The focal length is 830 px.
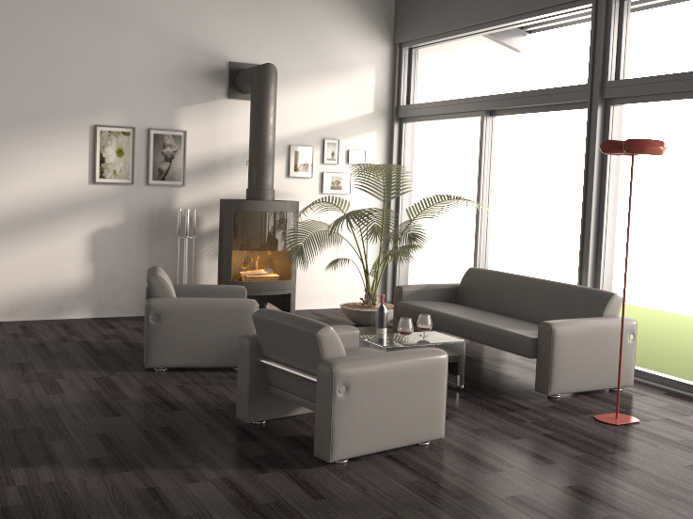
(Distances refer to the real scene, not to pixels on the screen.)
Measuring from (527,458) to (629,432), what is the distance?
0.95 m

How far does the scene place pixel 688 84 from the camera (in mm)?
6098

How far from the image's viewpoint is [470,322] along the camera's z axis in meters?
6.53

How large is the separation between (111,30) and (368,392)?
5350mm

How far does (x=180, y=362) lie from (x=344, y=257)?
372 centimetres

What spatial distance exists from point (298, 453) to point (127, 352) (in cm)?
279

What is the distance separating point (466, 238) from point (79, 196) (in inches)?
186

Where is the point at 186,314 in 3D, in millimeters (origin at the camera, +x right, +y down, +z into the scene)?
(-1183, 406, 6151)

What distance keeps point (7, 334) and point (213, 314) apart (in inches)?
91.0

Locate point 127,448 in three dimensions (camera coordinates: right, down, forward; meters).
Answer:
(-1.16, 1.01, 4.43)

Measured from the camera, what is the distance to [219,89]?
342 inches

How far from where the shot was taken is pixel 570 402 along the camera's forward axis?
5.81 metres

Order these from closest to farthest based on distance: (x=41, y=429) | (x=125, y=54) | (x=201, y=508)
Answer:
(x=201, y=508) < (x=41, y=429) < (x=125, y=54)

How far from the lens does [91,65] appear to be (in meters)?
8.05

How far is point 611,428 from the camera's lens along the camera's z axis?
17.2 feet

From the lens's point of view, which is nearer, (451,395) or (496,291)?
(451,395)

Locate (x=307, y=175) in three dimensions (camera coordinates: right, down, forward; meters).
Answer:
(-0.43, -0.94, 9.25)

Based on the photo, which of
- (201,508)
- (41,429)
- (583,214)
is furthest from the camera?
(583,214)

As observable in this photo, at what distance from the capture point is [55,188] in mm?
8012

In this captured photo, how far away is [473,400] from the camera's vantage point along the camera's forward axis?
5.77 m

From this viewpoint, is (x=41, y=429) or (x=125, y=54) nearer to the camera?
(x=41, y=429)

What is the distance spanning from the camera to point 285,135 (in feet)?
29.9

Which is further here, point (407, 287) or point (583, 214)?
point (407, 287)
